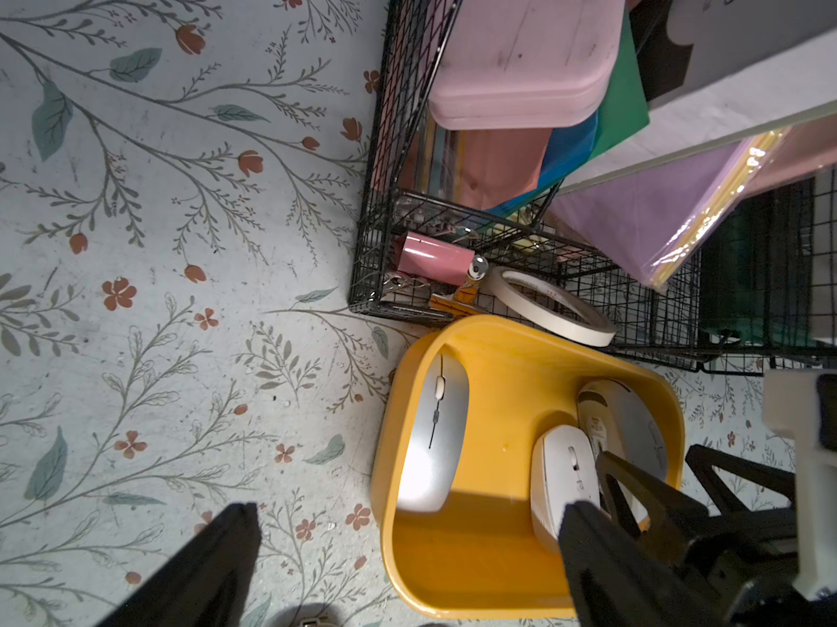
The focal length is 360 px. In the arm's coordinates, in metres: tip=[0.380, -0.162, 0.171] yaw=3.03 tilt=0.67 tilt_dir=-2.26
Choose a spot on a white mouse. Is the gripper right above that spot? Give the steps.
White mouse: at (562, 480)
Where the gripper would land: (310, 416)
Error right in the image ≈ 0.191 m
Error up in the image ≈ -0.056 m
Image right, in the arm's axes = (cos(yaw), sin(yaw)) = (cos(3.03), sin(3.03)) = (-0.994, 0.111)
Image up, in the arm's axes = (-sin(yaw), cos(yaw)) = (-0.111, -0.994)
Move = error right × image right + error up × image up = 0.191 × (-0.994, 0.111) + (-0.056) × (-0.111, -0.994) = (-0.184, 0.077) m
Target = tip + move = (0.380, -0.162) + (-0.184, 0.077) = (0.196, -0.085) m
Length of the move = √((-0.184)² + 0.077²) = 0.199 m
Lined up (within 0.02 m)? 0.199 ≥ 0.02, so no
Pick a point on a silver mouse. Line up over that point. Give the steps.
Silver mouse: at (442, 414)
Where the gripper would land: (310, 416)
Error right in the image ≈ 0.080 m
Error up in the image ≈ 0.001 m
Image right, in the arm's axes = (cos(yaw), sin(yaw)) = (cos(3.03), sin(3.03)) = (-0.994, 0.111)
Image up, in the arm's axes = (-sin(yaw), cos(yaw)) = (-0.111, -0.994)
Move = error right × image right + error up × image up = 0.080 × (-0.994, 0.111) + 0.001 × (-0.111, -0.994) = (-0.080, 0.008) m
Target = tip + move = (0.380, -0.162) + (-0.080, 0.008) = (0.300, -0.154) m
Length of the move = √((-0.080)² + 0.008²) = 0.080 m
Lined up to begin with (within 0.02 m)? 0.080 ≥ 0.02, so no
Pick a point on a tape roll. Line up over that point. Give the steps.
Tape roll: at (590, 332)
Where the gripper would land: (310, 416)
Error right in the image ≈ 0.153 m
Error up in the image ≈ 0.051 m
Image right, in the arm's axes = (cos(yaw), sin(yaw)) = (cos(3.03), sin(3.03)) = (-0.994, 0.111)
Image up, in the arm's axes = (-sin(yaw), cos(yaw)) = (-0.111, -0.994)
Move = error right × image right + error up × image up = 0.153 × (-0.994, 0.111) + 0.051 × (-0.111, -0.994) = (-0.158, -0.034) m
Target = tip + move = (0.380, -0.162) + (-0.158, -0.034) = (0.222, -0.196) m
Length of the move = √((-0.158)² + (-0.034)²) = 0.162 m
Lined up to begin with (within 0.02 m)? 0.162 ≥ 0.02, so no
